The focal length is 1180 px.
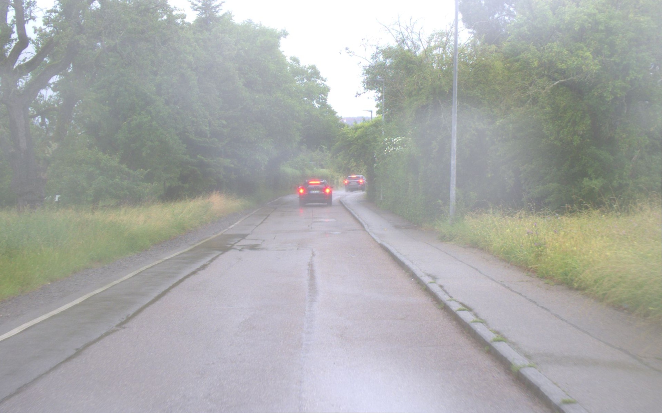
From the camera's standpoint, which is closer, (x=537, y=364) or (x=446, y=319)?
(x=537, y=364)

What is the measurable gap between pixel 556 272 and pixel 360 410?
9427mm

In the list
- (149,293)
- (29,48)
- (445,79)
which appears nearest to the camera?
(149,293)

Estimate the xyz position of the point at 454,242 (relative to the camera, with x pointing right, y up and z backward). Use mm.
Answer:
(2817, -884, -26435)

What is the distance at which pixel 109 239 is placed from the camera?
24.8 m

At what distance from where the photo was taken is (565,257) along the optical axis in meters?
16.6

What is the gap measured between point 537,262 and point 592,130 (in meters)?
9.04

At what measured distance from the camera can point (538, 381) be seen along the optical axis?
8.69 m

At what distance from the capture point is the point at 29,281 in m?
17.6

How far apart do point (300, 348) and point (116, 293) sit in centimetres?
615

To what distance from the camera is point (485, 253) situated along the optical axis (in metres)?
22.4

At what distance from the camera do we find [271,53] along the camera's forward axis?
64.3 m

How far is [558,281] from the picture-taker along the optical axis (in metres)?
16.4

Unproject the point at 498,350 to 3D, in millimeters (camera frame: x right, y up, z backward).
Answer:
(1522, -1327, -10626)

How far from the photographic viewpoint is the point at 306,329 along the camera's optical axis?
507 inches

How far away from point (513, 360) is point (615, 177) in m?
18.3

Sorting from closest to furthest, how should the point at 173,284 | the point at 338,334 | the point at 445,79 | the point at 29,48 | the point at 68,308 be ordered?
the point at 338,334
the point at 68,308
the point at 173,284
the point at 29,48
the point at 445,79

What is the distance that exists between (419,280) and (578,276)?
12.5ft

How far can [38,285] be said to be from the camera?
58.0ft

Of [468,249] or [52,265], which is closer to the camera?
[52,265]

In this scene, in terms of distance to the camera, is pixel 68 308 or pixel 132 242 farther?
pixel 132 242

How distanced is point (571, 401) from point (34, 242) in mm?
14995

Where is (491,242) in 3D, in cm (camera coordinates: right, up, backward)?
(331, -81, -2408)
